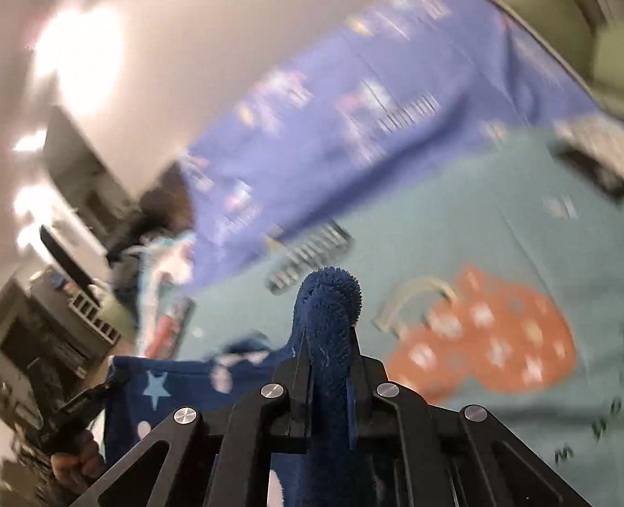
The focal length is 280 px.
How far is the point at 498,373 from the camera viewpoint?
14.4 cm

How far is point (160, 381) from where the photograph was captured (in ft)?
0.953

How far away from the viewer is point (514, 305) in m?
0.176

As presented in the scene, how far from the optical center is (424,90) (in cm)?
62.8

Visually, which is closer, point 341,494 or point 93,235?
point 341,494

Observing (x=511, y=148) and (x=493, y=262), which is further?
(x=511, y=148)

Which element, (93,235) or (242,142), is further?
(93,235)

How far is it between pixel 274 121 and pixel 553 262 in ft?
3.296

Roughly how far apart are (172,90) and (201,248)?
0.869 meters

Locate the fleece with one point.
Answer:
(331,308)

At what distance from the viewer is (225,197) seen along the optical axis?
3.620 feet

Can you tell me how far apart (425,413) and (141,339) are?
1311 millimetres

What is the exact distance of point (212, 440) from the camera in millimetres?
64

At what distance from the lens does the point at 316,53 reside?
891 mm

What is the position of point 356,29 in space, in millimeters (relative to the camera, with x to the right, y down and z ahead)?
(144, -821, 797)

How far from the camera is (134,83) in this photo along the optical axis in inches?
45.79

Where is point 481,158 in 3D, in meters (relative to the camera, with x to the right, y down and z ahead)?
(0.268, -0.155, 0.380)

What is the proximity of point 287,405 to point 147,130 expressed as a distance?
175.3 cm
